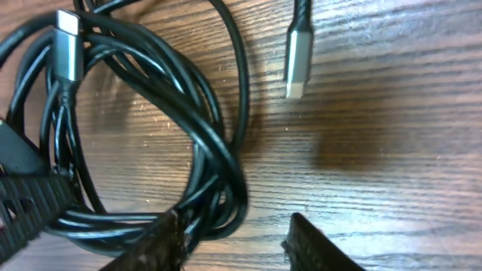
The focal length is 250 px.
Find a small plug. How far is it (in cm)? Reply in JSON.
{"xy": [297, 61], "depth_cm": 11.1}
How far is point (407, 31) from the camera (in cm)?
9.3
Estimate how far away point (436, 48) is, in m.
0.091
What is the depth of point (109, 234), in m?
0.118
